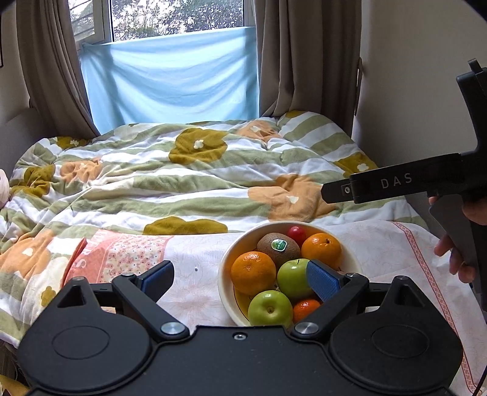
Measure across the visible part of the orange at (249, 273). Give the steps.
Real span ≈ 5.8 cm
Opposite edges: (232, 281), (274, 264)
Apparent span = √((274 − 232)² + (281 − 264)²) = 45 px
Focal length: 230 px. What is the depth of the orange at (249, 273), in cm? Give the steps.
Distance from the camera = focal length × real span / apparent span = 230 × 5.8 / 45 = 29.6 cm
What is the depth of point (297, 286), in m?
0.26
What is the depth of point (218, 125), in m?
1.17
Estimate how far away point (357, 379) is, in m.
0.04
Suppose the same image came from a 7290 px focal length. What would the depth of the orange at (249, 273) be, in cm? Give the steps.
Distance from the camera = focal length × real span / apparent span = 7290 × 5.8 / 45 = 939.6 cm
